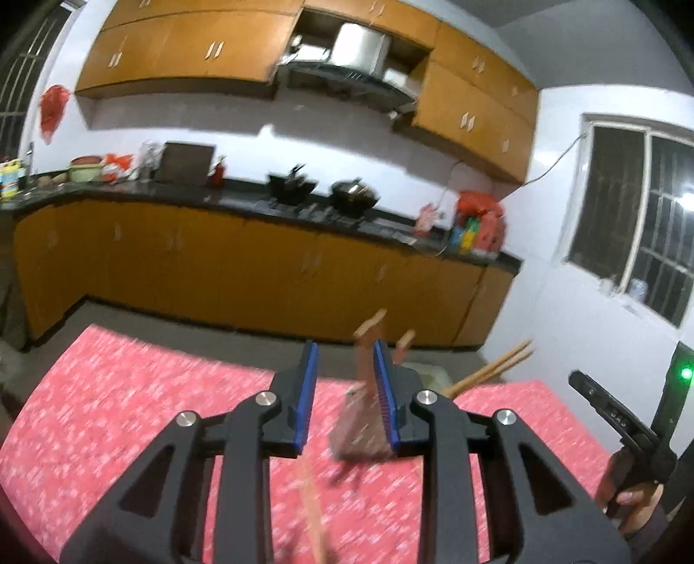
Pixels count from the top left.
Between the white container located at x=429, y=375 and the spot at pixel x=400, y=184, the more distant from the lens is the spot at pixel x=400, y=184.
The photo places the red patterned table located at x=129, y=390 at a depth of 29 centimeters.
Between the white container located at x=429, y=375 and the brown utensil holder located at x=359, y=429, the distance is 12 centimeters.
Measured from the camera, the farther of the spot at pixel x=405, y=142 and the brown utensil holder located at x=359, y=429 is the spot at pixel x=405, y=142.
